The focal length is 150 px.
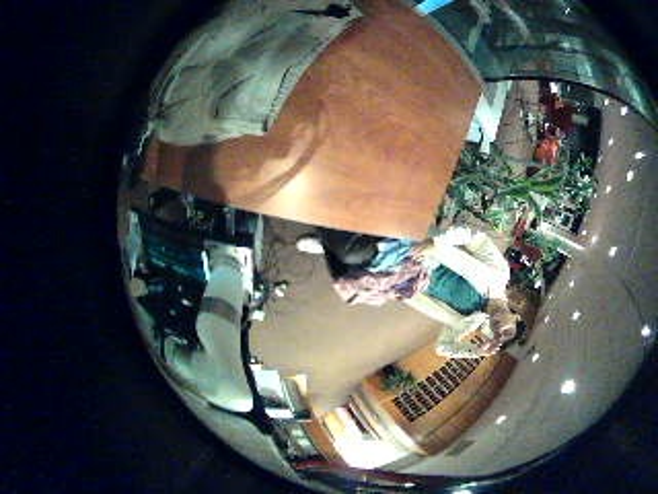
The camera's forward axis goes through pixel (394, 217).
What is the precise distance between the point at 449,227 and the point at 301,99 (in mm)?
810

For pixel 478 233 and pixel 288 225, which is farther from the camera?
pixel 288 225

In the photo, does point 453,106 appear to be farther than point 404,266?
No

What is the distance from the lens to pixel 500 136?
2.189m

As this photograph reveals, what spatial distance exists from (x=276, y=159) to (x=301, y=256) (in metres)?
1.070

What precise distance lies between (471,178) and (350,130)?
62.3 centimetres

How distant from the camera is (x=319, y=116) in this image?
0.227 metres

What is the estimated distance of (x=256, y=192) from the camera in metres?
0.211

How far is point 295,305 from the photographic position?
1.152 m

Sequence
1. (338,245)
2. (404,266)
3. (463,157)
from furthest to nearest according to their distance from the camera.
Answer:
(463,157) → (404,266) → (338,245)

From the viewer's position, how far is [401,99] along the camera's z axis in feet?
0.962

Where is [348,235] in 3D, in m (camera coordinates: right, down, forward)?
(-0.188, 0.073, 0.609)

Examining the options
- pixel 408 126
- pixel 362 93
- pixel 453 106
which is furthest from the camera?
pixel 453 106

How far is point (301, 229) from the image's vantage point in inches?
39.37

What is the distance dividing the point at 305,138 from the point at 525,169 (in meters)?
4.713

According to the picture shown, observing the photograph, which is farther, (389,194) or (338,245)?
(338,245)

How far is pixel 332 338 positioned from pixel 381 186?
218.7 centimetres

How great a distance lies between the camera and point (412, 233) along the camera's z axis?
46.8cm

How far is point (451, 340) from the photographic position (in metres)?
0.742

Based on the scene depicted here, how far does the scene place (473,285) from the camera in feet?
2.361

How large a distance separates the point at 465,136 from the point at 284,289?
5.140 feet

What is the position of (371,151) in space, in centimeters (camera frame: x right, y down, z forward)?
(-5.0, -13.9, 30.6)

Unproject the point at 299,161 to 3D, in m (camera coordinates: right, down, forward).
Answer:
(-0.171, -0.100, 0.239)
